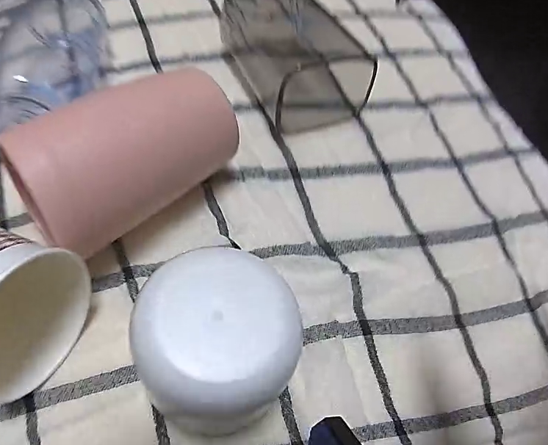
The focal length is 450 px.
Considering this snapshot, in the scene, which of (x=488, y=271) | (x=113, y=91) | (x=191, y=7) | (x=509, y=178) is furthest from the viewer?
(x=191, y=7)

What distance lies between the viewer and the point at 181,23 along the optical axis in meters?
0.325

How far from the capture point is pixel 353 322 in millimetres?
227

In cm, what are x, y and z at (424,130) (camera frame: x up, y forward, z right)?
(6.6, 30.3, 10.8)

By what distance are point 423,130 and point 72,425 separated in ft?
0.930

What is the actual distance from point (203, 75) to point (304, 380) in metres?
0.159

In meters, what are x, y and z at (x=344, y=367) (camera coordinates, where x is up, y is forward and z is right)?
(-0.069, 0.215, 0.037)

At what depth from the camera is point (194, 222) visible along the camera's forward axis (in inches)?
9.50

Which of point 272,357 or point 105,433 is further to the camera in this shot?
point 105,433

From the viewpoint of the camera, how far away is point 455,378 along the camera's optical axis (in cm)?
22.1

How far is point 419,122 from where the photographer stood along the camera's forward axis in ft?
1.004

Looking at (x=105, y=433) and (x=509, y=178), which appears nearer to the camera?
(x=105, y=433)

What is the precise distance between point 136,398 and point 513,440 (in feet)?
0.685

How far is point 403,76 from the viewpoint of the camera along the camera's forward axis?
0.328 meters

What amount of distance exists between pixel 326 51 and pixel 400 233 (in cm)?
11.1

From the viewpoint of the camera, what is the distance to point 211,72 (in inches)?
11.87

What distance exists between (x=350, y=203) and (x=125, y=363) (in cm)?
15.3

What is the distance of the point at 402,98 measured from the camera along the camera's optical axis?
316mm

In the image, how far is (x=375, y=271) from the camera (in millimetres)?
244

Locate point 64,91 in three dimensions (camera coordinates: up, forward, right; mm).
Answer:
(79, 230, -113)

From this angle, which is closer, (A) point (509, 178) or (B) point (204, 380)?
(B) point (204, 380)

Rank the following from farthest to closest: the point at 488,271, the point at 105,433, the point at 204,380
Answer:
the point at 488,271 → the point at 105,433 → the point at 204,380

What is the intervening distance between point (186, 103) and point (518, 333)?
226 millimetres
